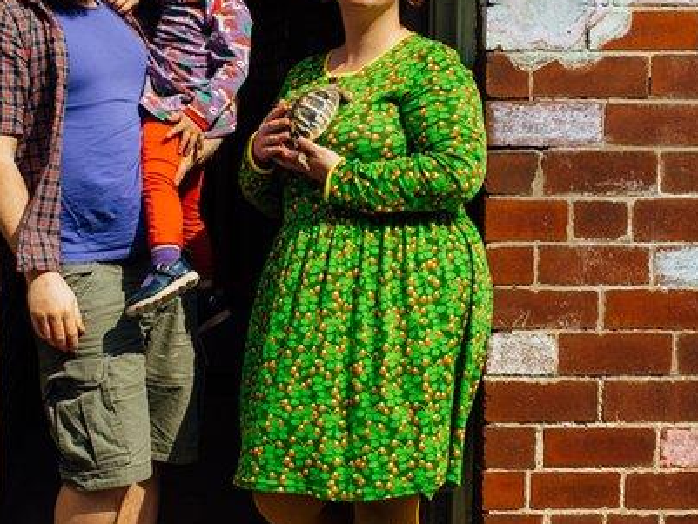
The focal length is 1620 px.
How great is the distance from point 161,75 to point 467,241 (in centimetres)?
95

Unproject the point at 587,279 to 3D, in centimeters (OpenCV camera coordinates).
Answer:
(56, 4, 388)

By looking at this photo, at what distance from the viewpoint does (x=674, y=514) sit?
155 inches

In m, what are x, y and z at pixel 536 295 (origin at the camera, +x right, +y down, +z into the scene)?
(0.44, 0.08, 3.87)

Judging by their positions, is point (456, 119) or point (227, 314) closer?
point (456, 119)

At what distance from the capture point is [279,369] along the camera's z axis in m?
3.69

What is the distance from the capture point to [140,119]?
402 centimetres

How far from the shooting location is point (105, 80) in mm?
3908

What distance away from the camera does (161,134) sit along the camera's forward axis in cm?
402

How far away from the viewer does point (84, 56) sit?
3.87 metres

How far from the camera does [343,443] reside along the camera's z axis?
12.0 feet

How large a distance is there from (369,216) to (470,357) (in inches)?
15.8

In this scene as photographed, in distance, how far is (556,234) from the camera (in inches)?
152

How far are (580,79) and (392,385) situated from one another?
86cm

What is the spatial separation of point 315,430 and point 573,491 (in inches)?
26.7

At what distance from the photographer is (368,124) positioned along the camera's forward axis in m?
3.73

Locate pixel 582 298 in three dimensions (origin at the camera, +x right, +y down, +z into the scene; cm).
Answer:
(55, 9, 388)

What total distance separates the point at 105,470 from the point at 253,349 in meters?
0.47

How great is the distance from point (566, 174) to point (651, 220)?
0.76 feet
